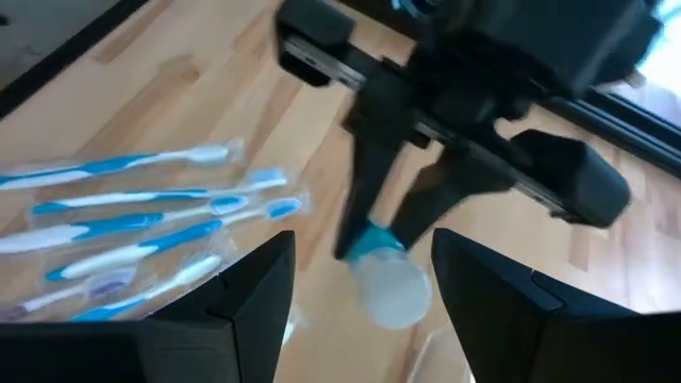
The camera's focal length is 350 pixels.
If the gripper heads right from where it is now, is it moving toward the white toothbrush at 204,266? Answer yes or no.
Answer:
No
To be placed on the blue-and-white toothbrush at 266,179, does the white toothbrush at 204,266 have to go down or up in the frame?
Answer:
Up
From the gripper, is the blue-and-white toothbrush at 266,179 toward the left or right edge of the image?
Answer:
Left
